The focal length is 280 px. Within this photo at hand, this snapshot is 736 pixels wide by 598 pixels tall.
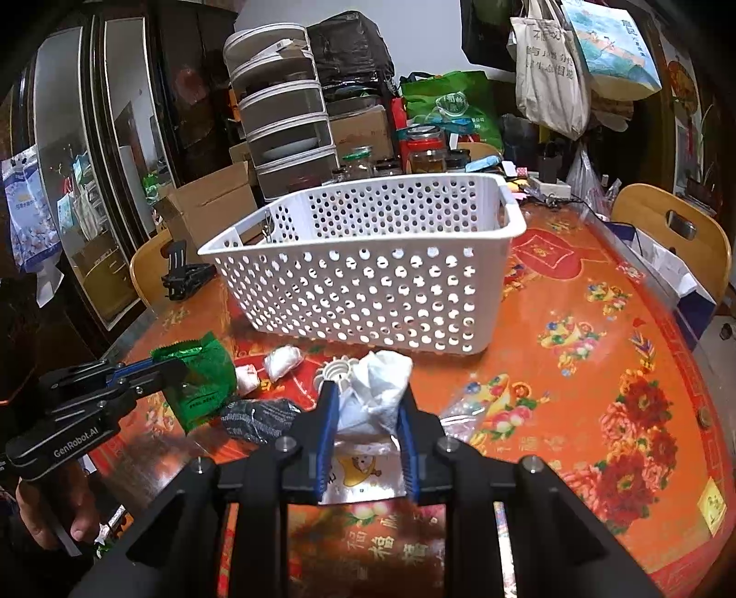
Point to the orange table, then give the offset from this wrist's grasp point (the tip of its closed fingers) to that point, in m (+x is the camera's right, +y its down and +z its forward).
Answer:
[598,368], offset (0.212, 0.011, 0.060)

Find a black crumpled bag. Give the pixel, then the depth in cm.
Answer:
(258, 416), 18.2 cm

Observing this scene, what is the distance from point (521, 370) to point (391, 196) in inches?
10.47

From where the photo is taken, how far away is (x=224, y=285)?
47.6 centimetres

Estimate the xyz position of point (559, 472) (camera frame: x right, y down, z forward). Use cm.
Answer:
(13.4, 10.7, 13.8)

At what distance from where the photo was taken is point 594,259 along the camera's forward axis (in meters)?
0.320

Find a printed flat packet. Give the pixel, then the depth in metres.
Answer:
(364,474), 0.167 metres

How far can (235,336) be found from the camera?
1.114 ft

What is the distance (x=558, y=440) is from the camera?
6.16 inches

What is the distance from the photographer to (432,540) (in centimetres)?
13.0

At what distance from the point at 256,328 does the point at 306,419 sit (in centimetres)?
24.5

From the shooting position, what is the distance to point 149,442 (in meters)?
0.217

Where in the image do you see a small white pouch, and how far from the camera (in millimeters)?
[283,361], 251 millimeters

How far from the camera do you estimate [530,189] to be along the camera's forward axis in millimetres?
520

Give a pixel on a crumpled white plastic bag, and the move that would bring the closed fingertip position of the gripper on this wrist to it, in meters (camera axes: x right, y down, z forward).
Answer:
[377, 391], offset (0.004, -0.009, -0.030)

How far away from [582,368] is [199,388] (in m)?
0.317

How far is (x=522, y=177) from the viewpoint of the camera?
0.580 m

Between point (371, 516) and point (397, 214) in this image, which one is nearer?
point (371, 516)

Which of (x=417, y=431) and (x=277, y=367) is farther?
(x=277, y=367)

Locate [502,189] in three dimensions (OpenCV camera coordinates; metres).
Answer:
(0.128, -0.118, 0.222)

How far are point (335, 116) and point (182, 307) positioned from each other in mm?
910

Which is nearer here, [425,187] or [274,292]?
[274,292]
